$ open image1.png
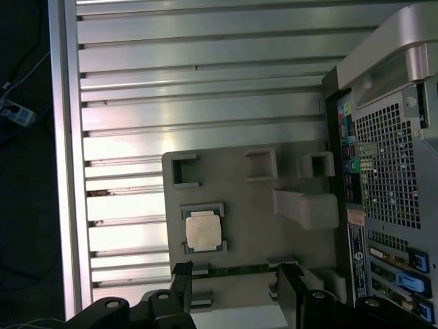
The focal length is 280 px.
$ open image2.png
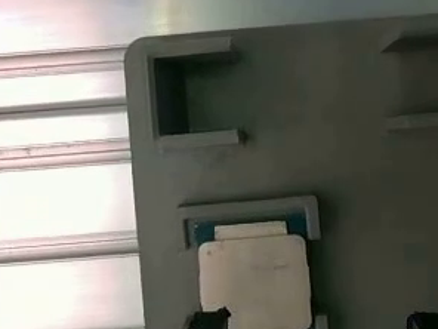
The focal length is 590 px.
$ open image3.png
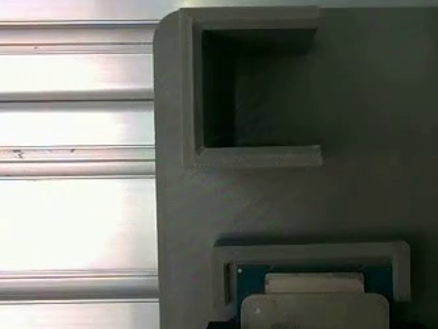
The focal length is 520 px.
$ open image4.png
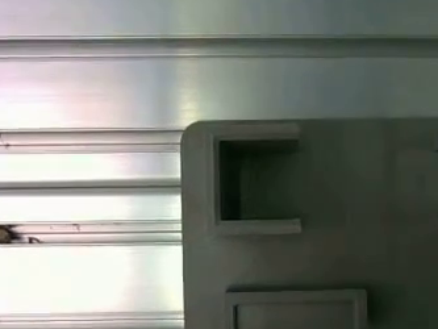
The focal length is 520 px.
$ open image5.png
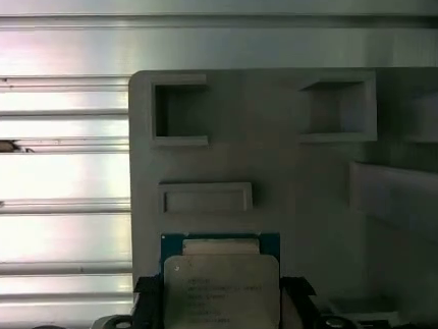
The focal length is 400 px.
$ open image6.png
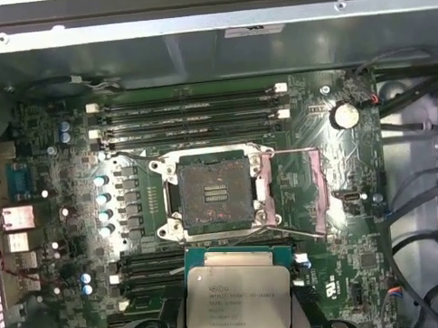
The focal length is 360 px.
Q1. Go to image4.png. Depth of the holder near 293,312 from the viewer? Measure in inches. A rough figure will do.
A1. 8

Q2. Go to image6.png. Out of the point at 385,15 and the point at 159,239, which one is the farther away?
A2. point at 159,239

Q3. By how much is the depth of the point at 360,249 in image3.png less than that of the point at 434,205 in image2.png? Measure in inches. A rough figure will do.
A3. 4

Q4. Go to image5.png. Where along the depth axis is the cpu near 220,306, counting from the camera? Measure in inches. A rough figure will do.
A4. 6

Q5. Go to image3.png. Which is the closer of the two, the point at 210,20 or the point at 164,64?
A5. point at 210,20

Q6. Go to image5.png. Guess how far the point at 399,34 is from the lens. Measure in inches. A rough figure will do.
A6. 10

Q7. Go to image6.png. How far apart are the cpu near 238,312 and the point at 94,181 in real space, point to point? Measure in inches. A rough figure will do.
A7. 7

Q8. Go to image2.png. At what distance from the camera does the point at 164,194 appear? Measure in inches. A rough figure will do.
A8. 10

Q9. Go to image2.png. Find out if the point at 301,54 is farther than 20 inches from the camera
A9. no

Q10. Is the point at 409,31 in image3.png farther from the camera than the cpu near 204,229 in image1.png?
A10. no

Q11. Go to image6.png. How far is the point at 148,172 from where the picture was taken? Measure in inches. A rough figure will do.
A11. 12

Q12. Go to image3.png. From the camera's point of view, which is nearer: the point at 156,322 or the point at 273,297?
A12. point at 273,297

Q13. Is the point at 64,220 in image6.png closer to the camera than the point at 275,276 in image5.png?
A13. no

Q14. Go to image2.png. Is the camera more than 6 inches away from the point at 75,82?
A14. yes

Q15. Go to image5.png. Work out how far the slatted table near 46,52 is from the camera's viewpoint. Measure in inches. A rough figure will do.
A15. 10

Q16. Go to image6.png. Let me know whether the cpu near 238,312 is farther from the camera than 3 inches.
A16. yes

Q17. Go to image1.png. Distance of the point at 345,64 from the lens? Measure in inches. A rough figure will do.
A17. 12

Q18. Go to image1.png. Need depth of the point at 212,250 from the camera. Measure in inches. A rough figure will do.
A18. 14

